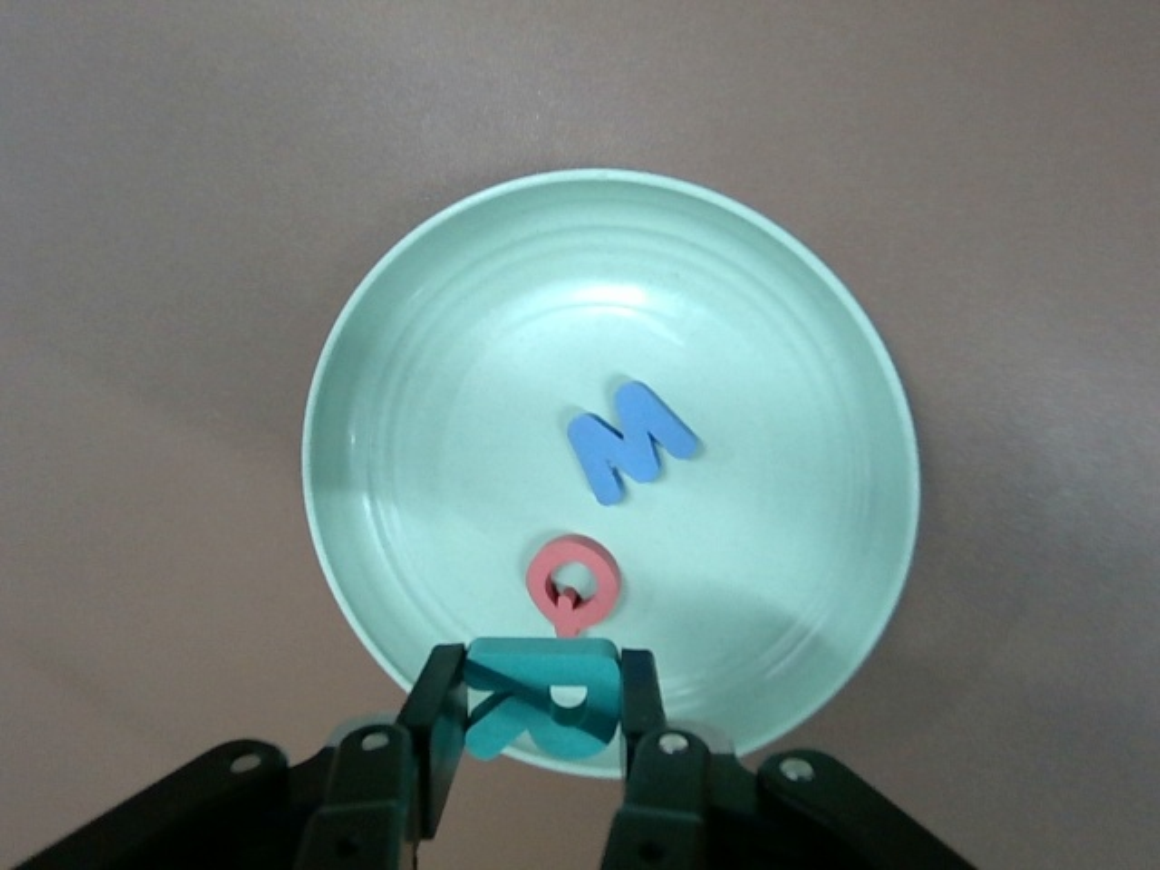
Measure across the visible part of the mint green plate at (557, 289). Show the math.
Real size ≈ 19.5 cm
Edges: (312, 390), (918, 504)
Size in pixels = √((918 - 312)² + (504 - 390)²) = 617 px
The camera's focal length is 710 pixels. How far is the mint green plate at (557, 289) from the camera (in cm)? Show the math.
Depth = focal length × real size / size in pixels = 710 × 19.5 / 617 = 22.4 cm
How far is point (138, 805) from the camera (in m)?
0.098
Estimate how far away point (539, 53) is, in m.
0.225
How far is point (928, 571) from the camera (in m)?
0.233
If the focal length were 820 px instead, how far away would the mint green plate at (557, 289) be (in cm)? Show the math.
Depth = focal length × real size / size in pixels = 820 × 19.5 / 617 = 25.9 cm
